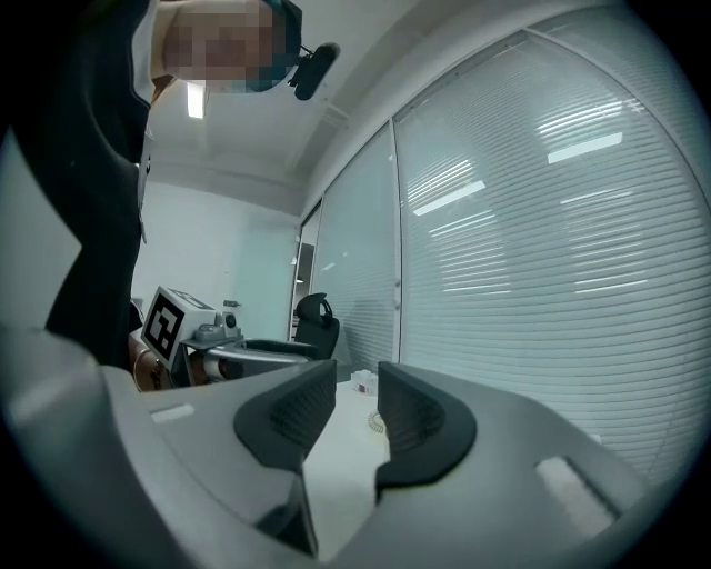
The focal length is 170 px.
pixel (238, 362) distance from pixel (427, 158) (centimeters)	94.0
pixel (238, 362)/pixel (203, 241) farther from lens	pixel (203, 241)
pixel (282, 158) or pixel (411, 163) in front	pixel (411, 163)
